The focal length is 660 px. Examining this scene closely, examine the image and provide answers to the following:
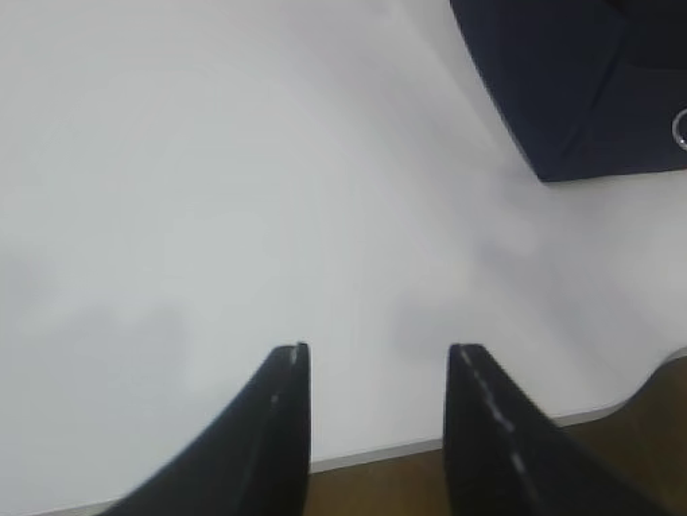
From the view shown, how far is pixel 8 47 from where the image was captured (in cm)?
40.0

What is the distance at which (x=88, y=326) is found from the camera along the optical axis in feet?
0.967

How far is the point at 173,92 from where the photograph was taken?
0.378m

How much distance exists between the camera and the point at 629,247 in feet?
1.039

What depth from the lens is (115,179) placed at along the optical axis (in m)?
0.341

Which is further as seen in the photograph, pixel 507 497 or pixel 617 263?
pixel 617 263

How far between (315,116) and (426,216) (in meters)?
0.090

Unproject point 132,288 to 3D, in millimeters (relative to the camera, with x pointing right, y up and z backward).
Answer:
(-95, -14, -305)

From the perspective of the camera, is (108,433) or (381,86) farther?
(381,86)

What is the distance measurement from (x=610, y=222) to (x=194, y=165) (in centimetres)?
21.4

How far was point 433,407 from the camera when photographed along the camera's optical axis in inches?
10.76

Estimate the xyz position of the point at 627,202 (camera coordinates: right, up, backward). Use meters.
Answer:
(0.144, 0.028, -0.332)

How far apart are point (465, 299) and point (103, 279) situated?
0.165 meters

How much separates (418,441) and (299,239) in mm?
110

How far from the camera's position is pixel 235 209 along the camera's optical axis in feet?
1.085

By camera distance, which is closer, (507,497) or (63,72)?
(507,497)

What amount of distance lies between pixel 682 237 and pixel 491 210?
0.093m

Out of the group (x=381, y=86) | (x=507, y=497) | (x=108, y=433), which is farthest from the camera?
(x=381, y=86)

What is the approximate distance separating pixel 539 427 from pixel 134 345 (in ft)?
0.761

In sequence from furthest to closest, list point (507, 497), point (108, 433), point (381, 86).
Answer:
point (381, 86), point (108, 433), point (507, 497)

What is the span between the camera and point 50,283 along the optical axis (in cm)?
30.7

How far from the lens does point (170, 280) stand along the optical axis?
30.8 cm

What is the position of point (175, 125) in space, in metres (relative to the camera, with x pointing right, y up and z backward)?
(-0.092, 0.072, -0.363)
